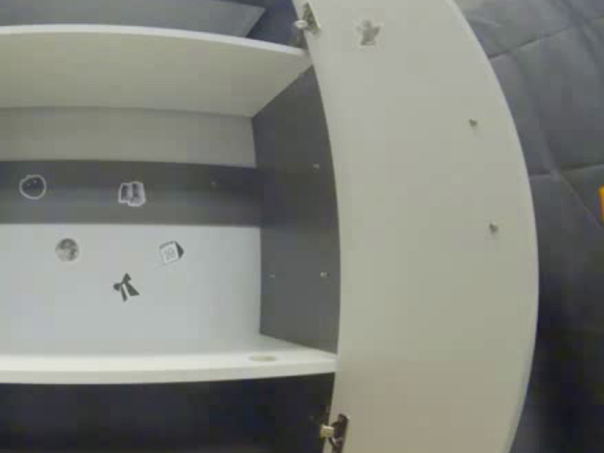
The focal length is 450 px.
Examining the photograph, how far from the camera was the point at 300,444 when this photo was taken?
22.68 inches

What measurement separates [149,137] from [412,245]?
523mm

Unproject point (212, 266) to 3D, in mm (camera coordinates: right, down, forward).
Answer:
(-159, 81, 770)

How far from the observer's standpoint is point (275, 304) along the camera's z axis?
74.5 centimetres

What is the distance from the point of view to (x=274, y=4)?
68.5cm

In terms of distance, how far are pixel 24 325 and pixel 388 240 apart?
0.57 meters

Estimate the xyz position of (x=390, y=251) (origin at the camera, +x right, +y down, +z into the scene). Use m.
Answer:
(0.099, 0.026, 0.480)

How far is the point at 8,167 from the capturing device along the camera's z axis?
60.9 cm

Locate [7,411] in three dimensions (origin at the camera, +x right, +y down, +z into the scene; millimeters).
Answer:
(-455, 347, 535)

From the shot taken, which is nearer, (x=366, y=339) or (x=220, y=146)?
(x=366, y=339)

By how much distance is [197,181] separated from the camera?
2.555ft

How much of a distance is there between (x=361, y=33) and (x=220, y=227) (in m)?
0.46

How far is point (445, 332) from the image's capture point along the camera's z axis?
0.39m

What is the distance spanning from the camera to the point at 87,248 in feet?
2.18

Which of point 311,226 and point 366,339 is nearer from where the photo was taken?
point 366,339

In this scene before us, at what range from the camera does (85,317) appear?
646 mm

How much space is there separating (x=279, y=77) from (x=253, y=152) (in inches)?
8.12

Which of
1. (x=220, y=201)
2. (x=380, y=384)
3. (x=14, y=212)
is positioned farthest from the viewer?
(x=220, y=201)

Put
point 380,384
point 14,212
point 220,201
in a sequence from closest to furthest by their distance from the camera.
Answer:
point 380,384, point 14,212, point 220,201

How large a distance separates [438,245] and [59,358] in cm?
44.2

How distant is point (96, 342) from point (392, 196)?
53.6cm

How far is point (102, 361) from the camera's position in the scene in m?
0.45
